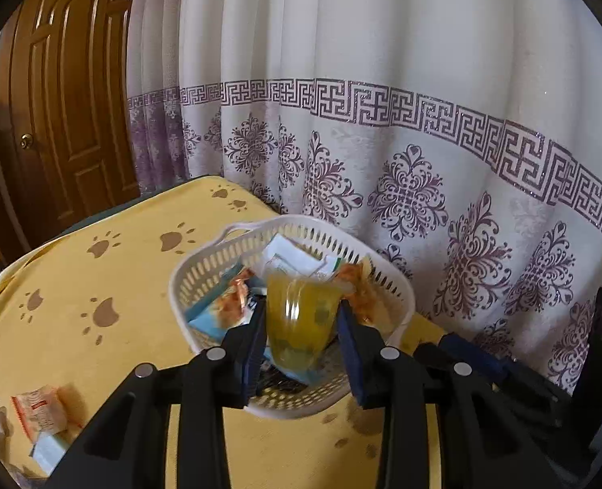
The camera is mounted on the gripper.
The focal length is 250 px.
Distance, pixel <225, 123> to pixel <487, 255>, in inches? Digits only.
19.0

Along the optical axis, what's the offset from the jelly cup near <298, 324> to the yellow paw-print cloth near <104, 284>, in inches? Digits only.
5.2

Is pixel <429, 374> at a shallower depth than pixel <233, 142>? Yes or no?
Yes

Find the distance between pixel <225, 123> and the camera. I need it in inches. Digits only.
17.2

Now find how far pixel <279, 384> is from the yellow paw-print cloth near <104, 284>. I need it in inches. Digits only.
10.4

Guess how far pixel <487, 255> is from the lens. I need it in inches. Digits only.
6.8

Using depth, how far is the jelly cup near <298, 324> from pixel <113, 158>, in inches? Digits only.
50.9

